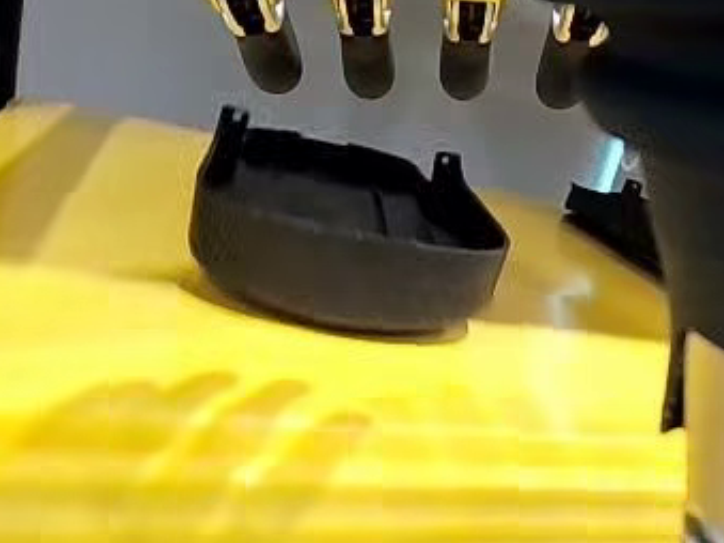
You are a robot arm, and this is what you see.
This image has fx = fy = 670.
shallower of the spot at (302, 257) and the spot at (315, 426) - the spot at (315, 426)
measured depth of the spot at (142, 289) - 0.246 metres
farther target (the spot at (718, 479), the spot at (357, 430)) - the spot at (357, 430)
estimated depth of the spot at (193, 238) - 0.254 metres
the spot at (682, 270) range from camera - 0.063 metres
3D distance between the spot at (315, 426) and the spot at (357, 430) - 0.012 metres
